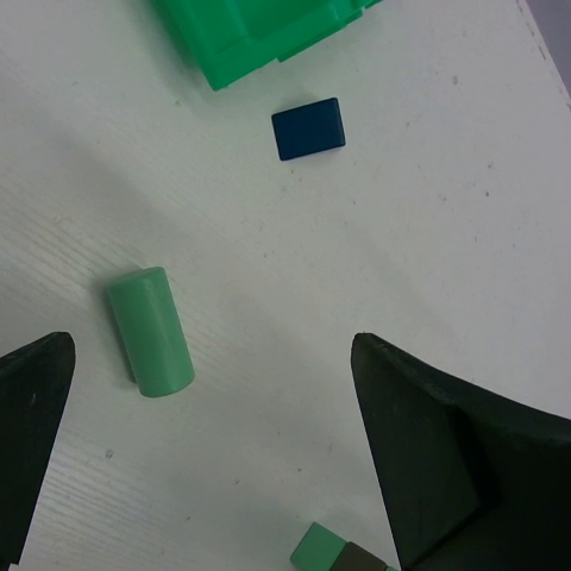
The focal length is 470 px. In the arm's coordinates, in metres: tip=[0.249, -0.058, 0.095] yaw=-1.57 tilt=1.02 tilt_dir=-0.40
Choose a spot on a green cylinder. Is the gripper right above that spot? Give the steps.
Green cylinder: at (151, 332)
Spot straight below the gripper: (107, 347)
Offset right in the image ≈ 0.012 m
Offset up in the image ≈ 0.008 m
Image right, in the arm's axes = (cos(yaw), sin(yaw)) = (cos(-1.57), sin(-1.57)) = (0.001, -1.000)
Image up, in the arm's axes = (-sin(yaw), cos(yaw)) = (1.000, 0.001)
Move = offset right × image right + offset up × image up = 0.012 × (0.001, -1.000) + 0.008 × (1.000, 0.001) = (0.008, -0.012) m
New position = tip + move = (0.249, -0.058) + (0.008, -0.012) = (0.257, -0.070) m
Distance to move = √(0.008² + (-0.012)²) = 0.014 m
Lined up (within 0.02 m)? 0.014 < 0.02, so yes
